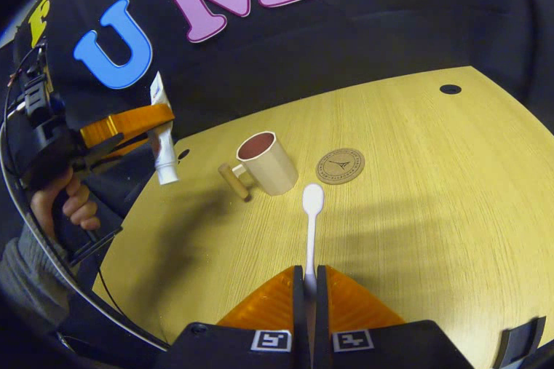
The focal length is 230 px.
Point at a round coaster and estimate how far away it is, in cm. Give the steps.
Position in the image: (341, 165)
Edge pixels: (316, 172), (364, 160)
Size in pixels = sqrt((364 - 316)^2 + (172 - 160)^2) = 49 px
Real size: about 9.1 cm
Distance = focal length * real size / size in pixels = 230 * 9.1 / 49 = 42.7 cm
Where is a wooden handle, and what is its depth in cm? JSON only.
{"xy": [234, 181], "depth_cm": 38.2}
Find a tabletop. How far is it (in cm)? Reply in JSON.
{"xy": [452, 212], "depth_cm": 25.8}
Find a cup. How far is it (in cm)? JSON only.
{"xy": [268, 163], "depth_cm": 37.6}
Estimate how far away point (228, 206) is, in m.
0.463
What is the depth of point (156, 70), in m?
0.548
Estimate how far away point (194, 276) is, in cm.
35.1
